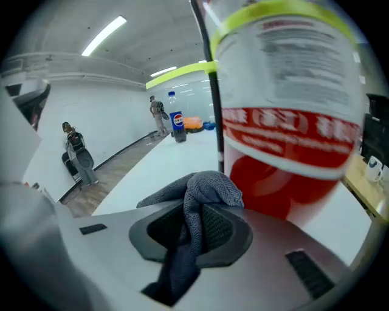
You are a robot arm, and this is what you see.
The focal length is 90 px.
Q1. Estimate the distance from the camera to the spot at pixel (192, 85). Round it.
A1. 4.2 m.

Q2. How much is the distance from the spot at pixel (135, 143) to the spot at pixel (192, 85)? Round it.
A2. 4.1 m.

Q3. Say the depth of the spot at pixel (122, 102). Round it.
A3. 3.1 m.

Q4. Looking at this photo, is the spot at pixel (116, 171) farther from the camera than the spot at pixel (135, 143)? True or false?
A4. False.

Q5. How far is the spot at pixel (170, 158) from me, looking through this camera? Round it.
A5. 0.3 m.

